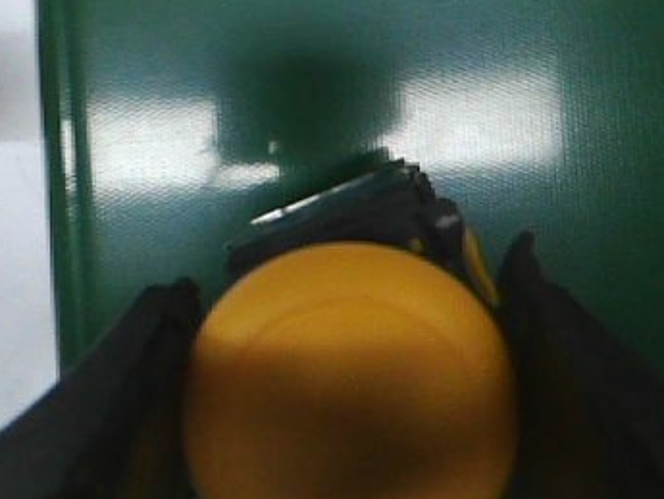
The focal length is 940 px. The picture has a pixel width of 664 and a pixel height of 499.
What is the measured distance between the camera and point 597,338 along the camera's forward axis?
0.10 meters

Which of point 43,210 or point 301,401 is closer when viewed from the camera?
point 301,401

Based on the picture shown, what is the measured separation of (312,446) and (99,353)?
2.6 centimetres

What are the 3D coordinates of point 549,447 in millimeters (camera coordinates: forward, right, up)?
(103, 23, -21)

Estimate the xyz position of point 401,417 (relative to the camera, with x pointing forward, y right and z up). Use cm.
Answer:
(10.9, 0.8, -1.8)

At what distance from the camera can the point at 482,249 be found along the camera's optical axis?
0.21 m

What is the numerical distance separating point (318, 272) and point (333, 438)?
1.8cm

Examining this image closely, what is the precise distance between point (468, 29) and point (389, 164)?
34 mm

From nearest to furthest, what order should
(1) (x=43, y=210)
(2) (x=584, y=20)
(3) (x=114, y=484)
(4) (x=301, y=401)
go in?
(3) (x=114, y=484), (4) (x=301, y=401), (2) (x=584, y=20), (1) (x=43, y=210)

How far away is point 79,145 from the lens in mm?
207

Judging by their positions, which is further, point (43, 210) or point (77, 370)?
point (43, 210)

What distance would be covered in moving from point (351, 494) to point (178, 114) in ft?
0.38

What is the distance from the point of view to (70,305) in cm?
21.2

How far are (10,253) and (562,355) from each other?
0.698ft

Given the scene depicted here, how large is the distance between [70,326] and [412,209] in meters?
0.10

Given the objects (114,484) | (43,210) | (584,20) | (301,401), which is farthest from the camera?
(43,210)

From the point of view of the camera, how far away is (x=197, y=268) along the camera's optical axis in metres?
0.21

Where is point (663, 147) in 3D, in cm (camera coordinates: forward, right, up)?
(20.5, 7.3, 2.2)

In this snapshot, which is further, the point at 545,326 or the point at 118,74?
the point at 118,74

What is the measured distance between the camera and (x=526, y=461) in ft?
0.37

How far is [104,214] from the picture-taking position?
0.684 feet

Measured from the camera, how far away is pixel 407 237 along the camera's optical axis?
0.482 ft

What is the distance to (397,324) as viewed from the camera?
0.11 meters
